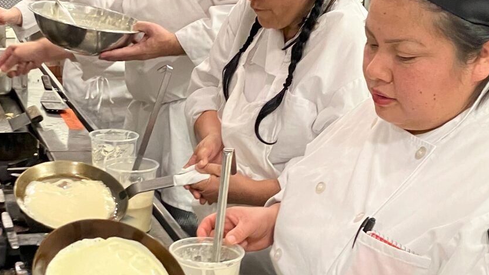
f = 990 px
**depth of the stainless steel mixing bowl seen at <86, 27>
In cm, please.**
230.2 centimeters

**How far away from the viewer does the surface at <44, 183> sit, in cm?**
200.7 centimeters

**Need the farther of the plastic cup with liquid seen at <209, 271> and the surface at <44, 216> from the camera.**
the surface at <44, 216>

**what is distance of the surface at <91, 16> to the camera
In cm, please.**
267.6 centimeters

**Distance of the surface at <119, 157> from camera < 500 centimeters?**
yes

